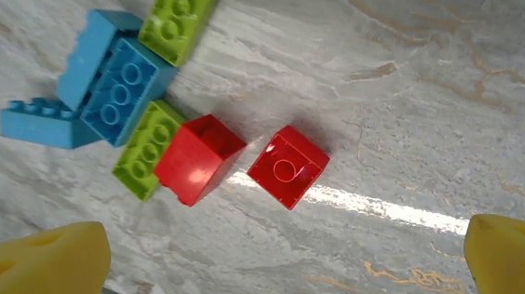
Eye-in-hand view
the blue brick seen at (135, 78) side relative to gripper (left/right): left
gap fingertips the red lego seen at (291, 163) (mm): 101
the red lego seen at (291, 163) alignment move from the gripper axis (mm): 4 to the right and 42 down
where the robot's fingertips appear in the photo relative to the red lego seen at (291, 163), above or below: below
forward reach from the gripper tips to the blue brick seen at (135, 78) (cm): 13.9
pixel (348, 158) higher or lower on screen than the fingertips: higher
